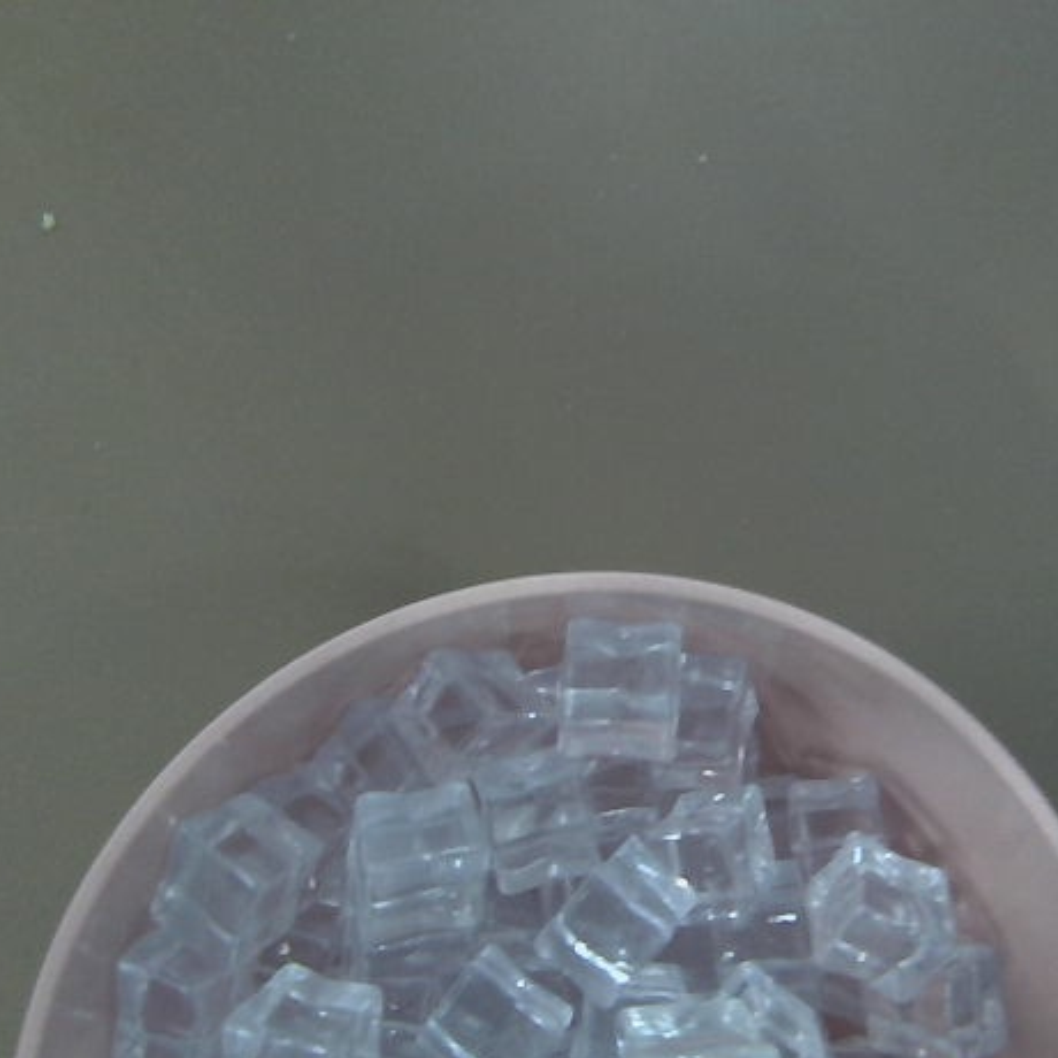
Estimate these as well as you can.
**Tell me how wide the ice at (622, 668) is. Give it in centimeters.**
2.4

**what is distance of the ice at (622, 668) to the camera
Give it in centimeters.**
21.3

